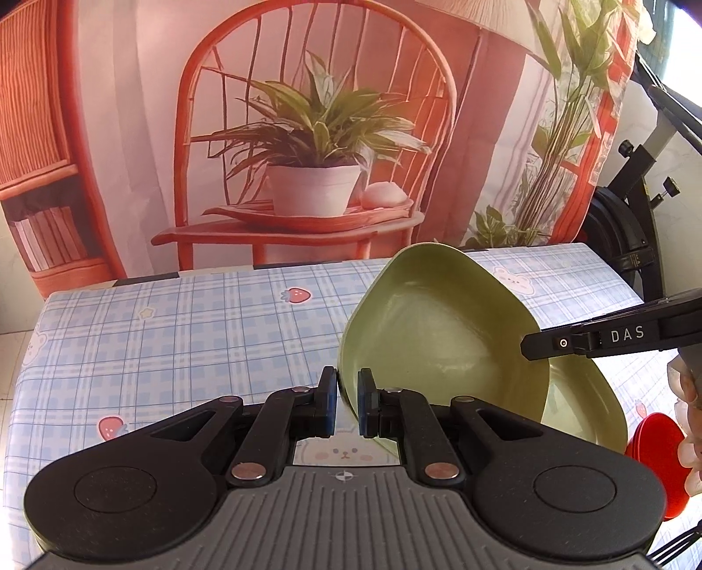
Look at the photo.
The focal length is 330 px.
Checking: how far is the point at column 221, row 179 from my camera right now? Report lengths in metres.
About 0.390 metres.
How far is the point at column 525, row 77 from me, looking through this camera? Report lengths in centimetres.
About 37.9 centimetres.
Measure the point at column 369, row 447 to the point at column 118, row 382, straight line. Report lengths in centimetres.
About 20.9 centimetres.
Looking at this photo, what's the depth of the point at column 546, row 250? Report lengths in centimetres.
About 47.0 centimetres.
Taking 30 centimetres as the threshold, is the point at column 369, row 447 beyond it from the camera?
No.
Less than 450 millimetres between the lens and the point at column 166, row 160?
Yes.
